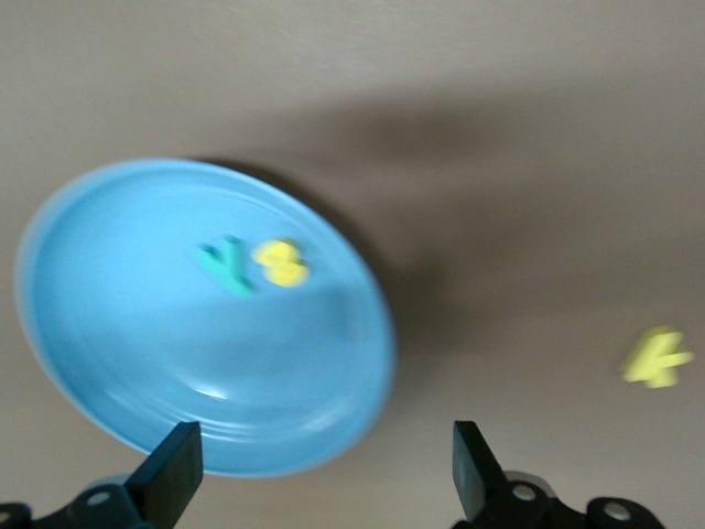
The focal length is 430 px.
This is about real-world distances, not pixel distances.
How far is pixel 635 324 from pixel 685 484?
0.426 ft

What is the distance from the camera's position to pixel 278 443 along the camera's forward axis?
0.263 meters

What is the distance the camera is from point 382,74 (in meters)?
0.188

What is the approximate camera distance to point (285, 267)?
0.717 ft

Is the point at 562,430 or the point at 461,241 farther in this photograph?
the point at 562,430

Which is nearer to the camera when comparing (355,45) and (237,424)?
(355,45)

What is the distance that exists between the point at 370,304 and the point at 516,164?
0.095m

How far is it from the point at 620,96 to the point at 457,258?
10.1 cm

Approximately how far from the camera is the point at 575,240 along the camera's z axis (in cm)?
21.2

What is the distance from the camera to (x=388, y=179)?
0.207 m

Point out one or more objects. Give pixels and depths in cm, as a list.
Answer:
- blue plate [121,331]: 24.4 cm

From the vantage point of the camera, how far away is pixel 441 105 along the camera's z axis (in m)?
0.191

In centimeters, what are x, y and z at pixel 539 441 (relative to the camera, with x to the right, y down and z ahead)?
(11.5, 10.8, 26.6)

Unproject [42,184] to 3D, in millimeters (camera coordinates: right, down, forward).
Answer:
(-165, -45, 222)

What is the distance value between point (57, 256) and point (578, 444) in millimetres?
319

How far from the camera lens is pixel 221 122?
202 mm

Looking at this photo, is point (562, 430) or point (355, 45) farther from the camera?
point (562, 430)

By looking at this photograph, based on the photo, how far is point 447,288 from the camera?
228 mm
